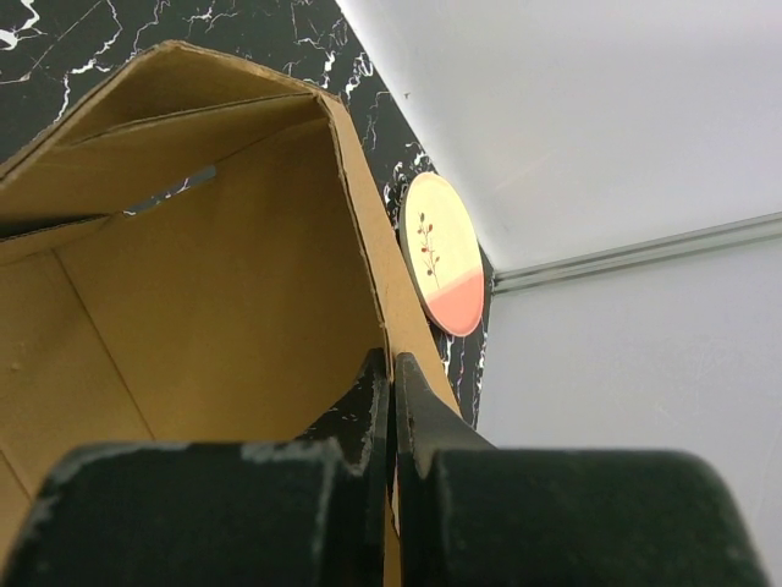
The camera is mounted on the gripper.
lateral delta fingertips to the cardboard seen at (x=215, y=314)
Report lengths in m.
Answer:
Left 0.072m.
